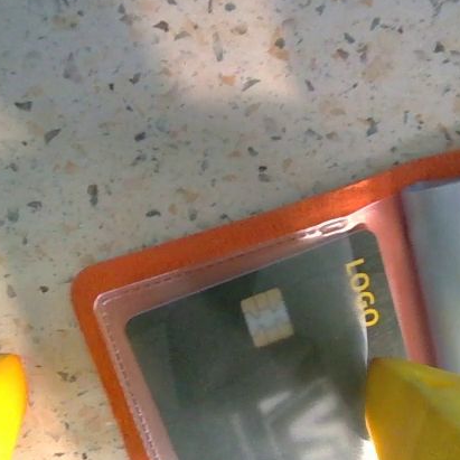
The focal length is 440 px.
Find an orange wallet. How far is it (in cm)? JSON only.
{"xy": [227, 346], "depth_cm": 9.5}
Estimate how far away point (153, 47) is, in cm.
8.4
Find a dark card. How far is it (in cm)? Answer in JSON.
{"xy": [252, 363], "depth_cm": 9.6}
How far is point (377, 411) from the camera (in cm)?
8.7
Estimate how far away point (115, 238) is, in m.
0.09
